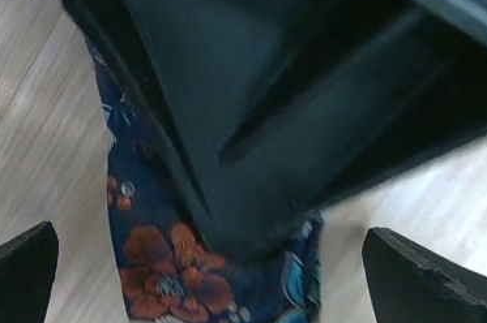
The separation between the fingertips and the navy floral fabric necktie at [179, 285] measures 2.9 centimetres.
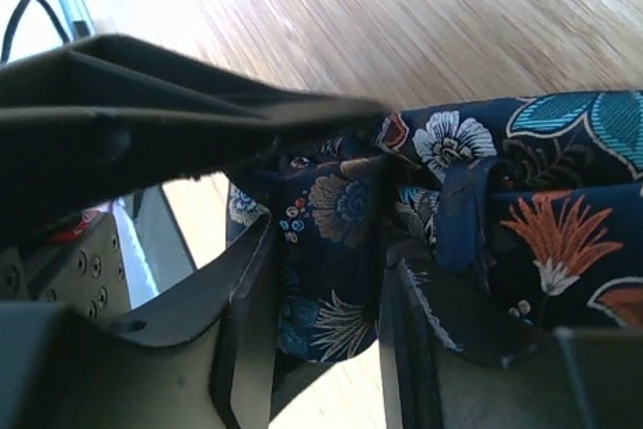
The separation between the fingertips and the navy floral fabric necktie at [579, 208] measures 7.4 centimetres.
